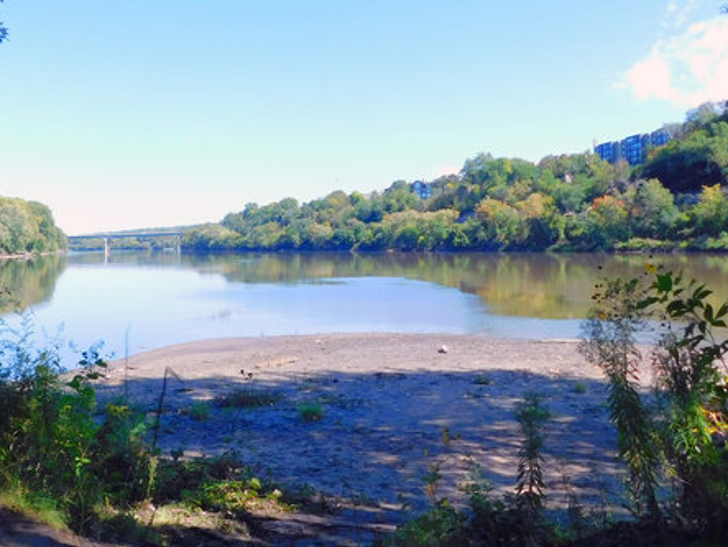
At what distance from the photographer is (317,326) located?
29.8 meters

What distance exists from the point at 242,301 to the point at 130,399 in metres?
30.5

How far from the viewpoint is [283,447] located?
9121 millimetres

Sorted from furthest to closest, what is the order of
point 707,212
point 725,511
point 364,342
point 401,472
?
1. point 707,212
2. point 364,342
3. point 401,472
4. point 725,511

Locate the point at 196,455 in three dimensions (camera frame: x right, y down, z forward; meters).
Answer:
(-2.19, 2.34, 8.23)

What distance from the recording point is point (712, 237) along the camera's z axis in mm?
78599

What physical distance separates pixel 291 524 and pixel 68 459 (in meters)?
2.15

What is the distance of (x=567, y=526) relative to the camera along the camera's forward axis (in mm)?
4682

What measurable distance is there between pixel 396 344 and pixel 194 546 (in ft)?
54.2

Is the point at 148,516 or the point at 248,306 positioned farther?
the point at 248,306

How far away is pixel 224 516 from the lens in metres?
6.05

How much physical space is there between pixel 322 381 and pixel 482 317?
18.1m

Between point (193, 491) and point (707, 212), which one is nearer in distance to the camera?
point (193, 491)

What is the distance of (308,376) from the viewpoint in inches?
585

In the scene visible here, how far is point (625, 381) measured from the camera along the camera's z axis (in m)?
4.15

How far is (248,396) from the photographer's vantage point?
39.2ft

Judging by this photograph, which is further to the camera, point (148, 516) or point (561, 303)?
point (561, 303)

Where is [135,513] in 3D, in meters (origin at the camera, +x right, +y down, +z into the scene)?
(-2.02, 2.10, 5.56)

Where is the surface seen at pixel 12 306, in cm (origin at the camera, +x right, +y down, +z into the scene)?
(-487, 46, 840)

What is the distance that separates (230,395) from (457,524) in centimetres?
859

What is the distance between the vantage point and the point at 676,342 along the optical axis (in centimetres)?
430

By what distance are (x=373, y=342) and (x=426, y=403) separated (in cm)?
1022

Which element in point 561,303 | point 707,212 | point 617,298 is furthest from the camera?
point 707,212
